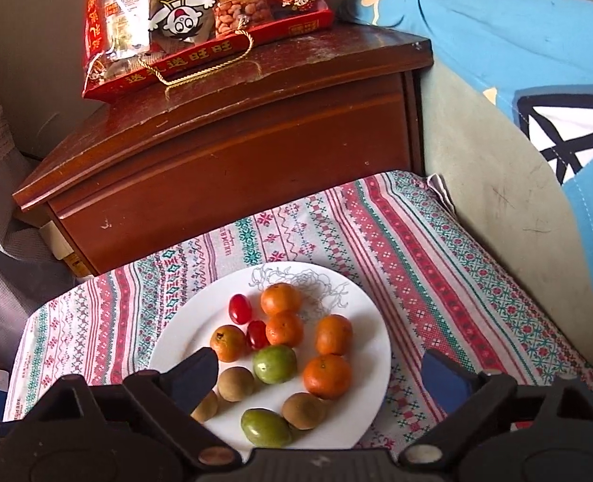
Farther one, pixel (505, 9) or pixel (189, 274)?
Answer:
That's pixel (189, 274).
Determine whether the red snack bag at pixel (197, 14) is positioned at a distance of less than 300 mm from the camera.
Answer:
No.
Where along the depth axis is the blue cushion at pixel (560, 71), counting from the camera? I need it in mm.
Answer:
144 mm from the camera.
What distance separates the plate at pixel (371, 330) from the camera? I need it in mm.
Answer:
Somewhere near 259 mm.
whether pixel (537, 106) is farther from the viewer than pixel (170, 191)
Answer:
No.
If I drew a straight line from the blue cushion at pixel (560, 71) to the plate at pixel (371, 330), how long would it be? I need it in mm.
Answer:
About 227 mm.
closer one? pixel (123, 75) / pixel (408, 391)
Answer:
Pixel (408, 391) is closest.
